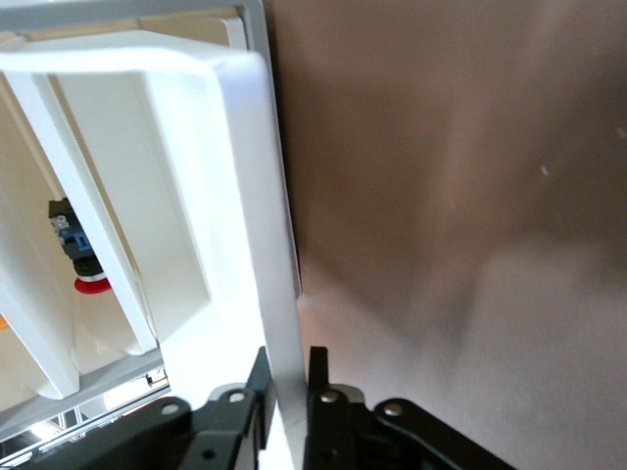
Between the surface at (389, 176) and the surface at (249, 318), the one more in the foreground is the surface at (389, 176).
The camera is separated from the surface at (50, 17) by 20.2 cm.
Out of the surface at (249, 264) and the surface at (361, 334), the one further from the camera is the surface at (361, 334).
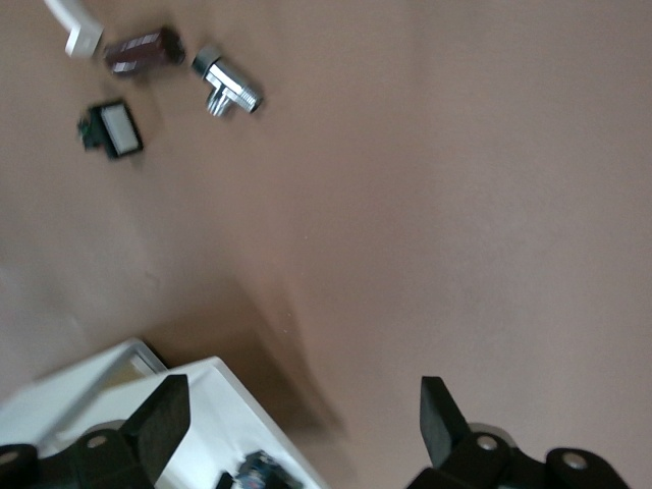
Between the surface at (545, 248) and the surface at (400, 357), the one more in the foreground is the surface at (545, 248).
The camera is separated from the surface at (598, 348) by 34.5 cm.
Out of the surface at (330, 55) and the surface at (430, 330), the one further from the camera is the surface at (430, 330).
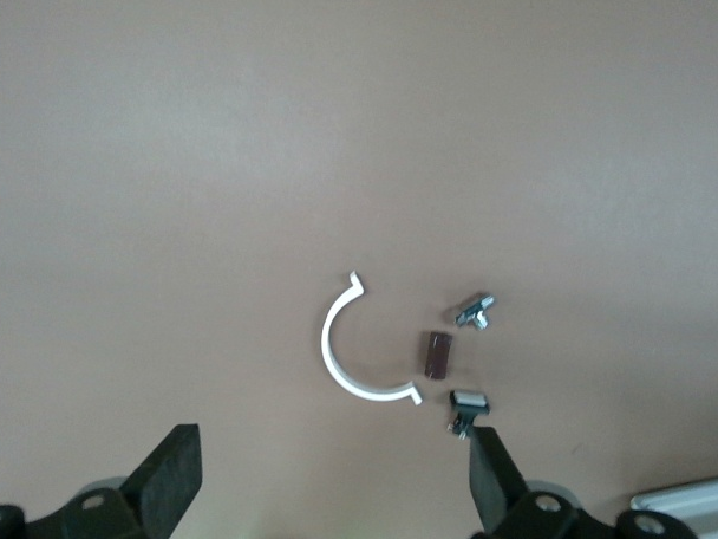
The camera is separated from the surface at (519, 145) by 59.2 cm.
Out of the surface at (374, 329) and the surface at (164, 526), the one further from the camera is the surface at (374, 329).
